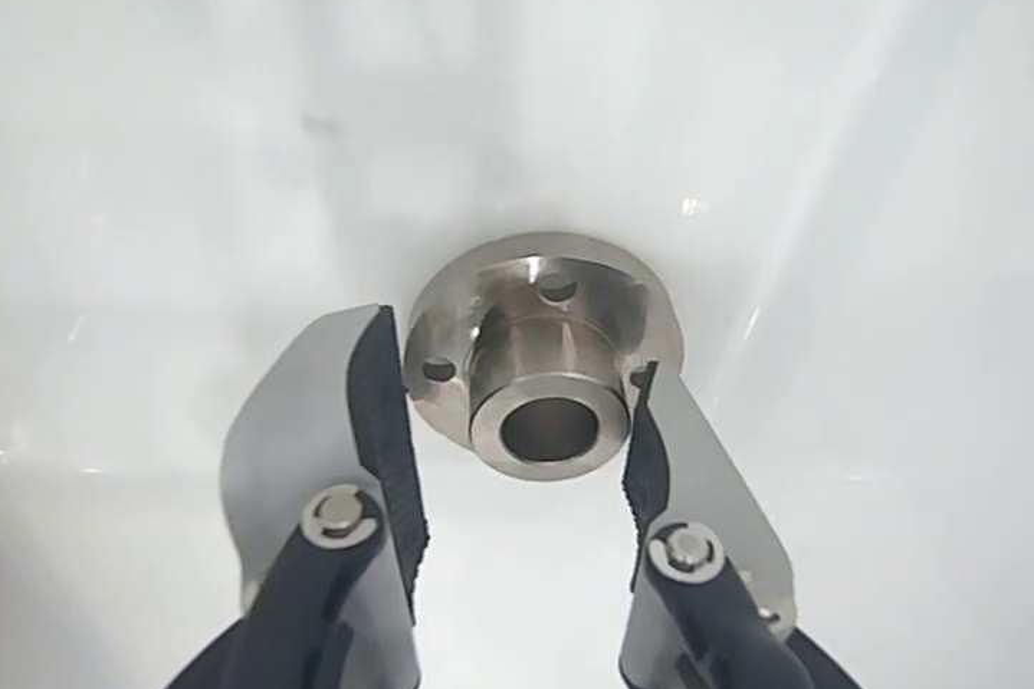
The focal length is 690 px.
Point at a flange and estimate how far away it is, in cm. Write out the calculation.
Position in the image: (529, 340)
Endpoints: (464, 446), (612, 246)
Size in pixels = √((612 − 464)² + (446 − 246)²) = 249 px
Actual size ≈ 4.5 cm
Depth = focal length × actual size / size in pixels = 690 × 4.5 / 249 = 12.5 cm
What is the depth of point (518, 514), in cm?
18.6
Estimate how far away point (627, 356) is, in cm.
13.1
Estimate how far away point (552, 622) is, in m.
0.24
